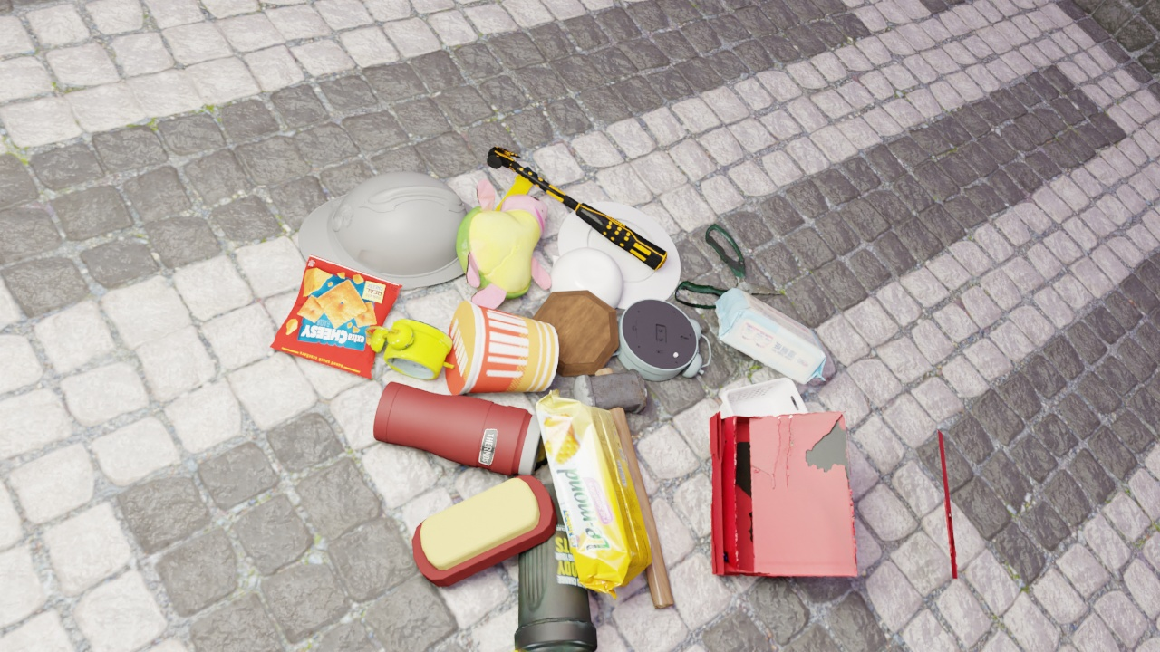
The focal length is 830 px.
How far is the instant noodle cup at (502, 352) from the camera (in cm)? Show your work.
Edge pixels: (448, 356), (559, 355)
Real span parallel to the image plane ≈ 14.8 cm
Span in the image = √((559 − 448)² + (356 − 355)²) = 111 px
Distance from the camera = focal length × real span / span in the image = 830 × 14.8 / 111 = 110.7 cm
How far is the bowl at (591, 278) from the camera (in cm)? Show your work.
Edge pixels: (552, 264), (623, 283)
Real span parallel to the image plane ≈ 10.9 cm
Span in the image = √((623 − 552)² + (283 − 264)²) = 73 px
Distance from the camera = focal length × real span / span in the image = 830 × 10.9 / 73 = 123.9 cm
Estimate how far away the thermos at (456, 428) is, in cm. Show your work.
Edge pixels: (376, 411), (539, 449)
Real span parallel to the image plane ≈ 21.0 cm
Span in the image = √((539 − 376)² + (449 − 411)²) = 167 px
Distance from the camera = focal length × real span / span in the image = 830 × 21.0 / 167 = 104.4 cm
